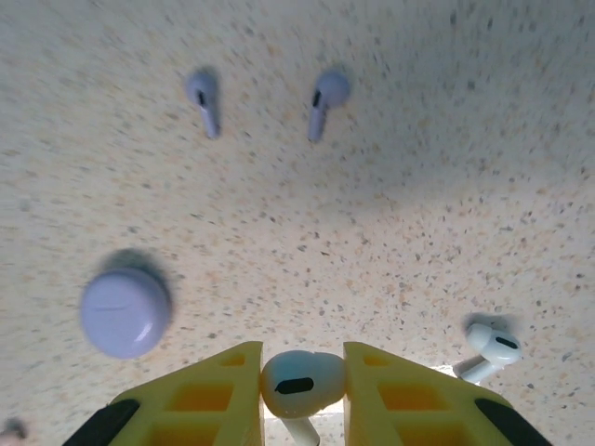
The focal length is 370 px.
Prompt: Range to the white earbud @ (304, 383)?
Response: ~8.0 centimeters.

Prompt: Do you think point (548, 229) or point (201, 343) is closer to the camera?
Response: Point (548, 229).

Prompt: Let me know the depth of point (62, 135).
Response: ~20.8 centimeters.

Prompt: How far back from the lens is point (138, 110)?
Response: ~19.8 centimeters.

Prompt: How far does the white earbud @ (304, 383) sit from point (548, 229)?
Response: ~14.5 centimeters.

Prompt: Tell me how far into the scene point (559, 156) sits, measured from the camera.
Response: ~16.2 centimeters.

